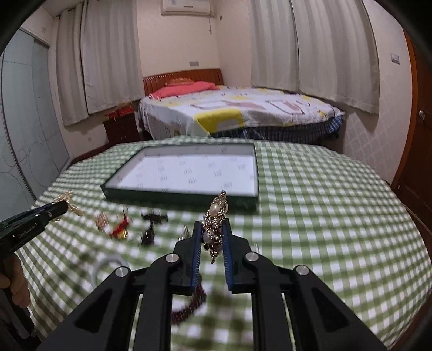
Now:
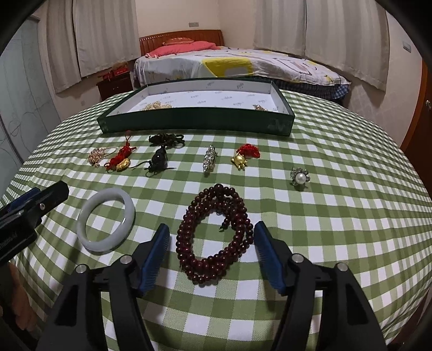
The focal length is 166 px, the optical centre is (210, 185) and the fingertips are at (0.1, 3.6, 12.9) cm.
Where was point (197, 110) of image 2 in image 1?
[177, 194]
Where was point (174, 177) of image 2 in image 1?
[157, 250]
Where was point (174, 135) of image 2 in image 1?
[159, 215]
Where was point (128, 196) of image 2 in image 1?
[125, 263]
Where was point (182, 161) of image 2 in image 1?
[164, 236]
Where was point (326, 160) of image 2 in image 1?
[285, 232]
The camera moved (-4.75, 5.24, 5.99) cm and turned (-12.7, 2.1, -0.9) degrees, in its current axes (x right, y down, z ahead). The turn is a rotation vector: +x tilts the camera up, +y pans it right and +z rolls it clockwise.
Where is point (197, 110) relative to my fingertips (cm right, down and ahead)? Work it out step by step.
Match in image 1: (177, 194)
Lens distortion: too large to triangulate
Depth by eye ≈ 20.6 cm
Right of the camera ≈ -1.8 cm
Down from the camera ≈ -10.1 cm
From the fingertips = (right, down, depth) − fingertips = (-1.8, -10.1, 20.6) − (0.1, 3.6, 12.9) = (-1.9, -13.7, 7.7) cm
Between the fingers? no
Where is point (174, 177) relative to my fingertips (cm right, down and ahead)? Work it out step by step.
Match in image 1: (157, 250)
Lens distortion: too large to triangulate
Depth by eye ≈ 16.9 cm
Right of the camera = (x − centre x) × depth / focal length = (174 − 210) × 16.9 / 166 = -3.7 cm
Down from the camera = (y − centre y) × depth / focal length = (177 − 185) × 16.9 / 166 = -0.8 cm
From the fingertips = (right, down, depth) − fingertips = (-3.7, -0.8, 16.9) − (0.1, 3.6, 12.9) = (-3.8, -4.4, 4.0) cm
Between the fingers? no
